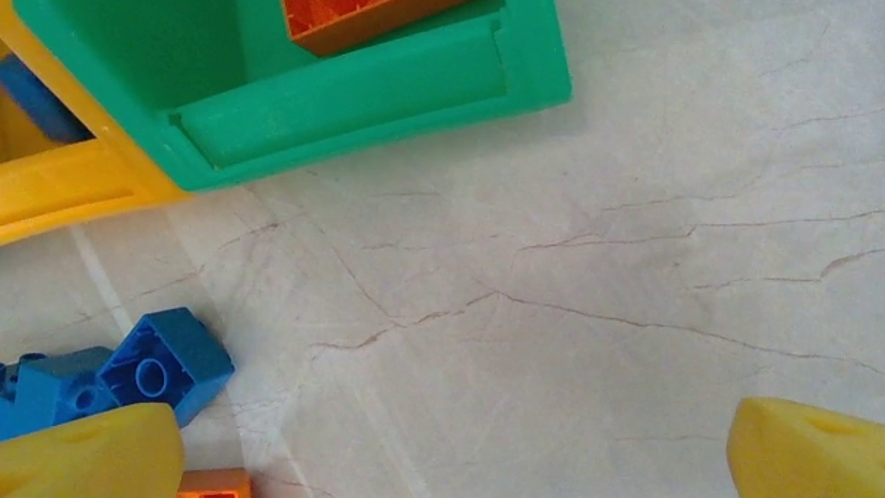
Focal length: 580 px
For a narrow frame that holds only half the photo, right or left, which half should go in so the blue brick near x=168, y=362 is included?
Answer:
Left.
With sorted(objs, key=lambda o: o.x), would the yellow bin near x=43, y=183 appear after or before a detection at the image's centre column?
Answer:
Before.
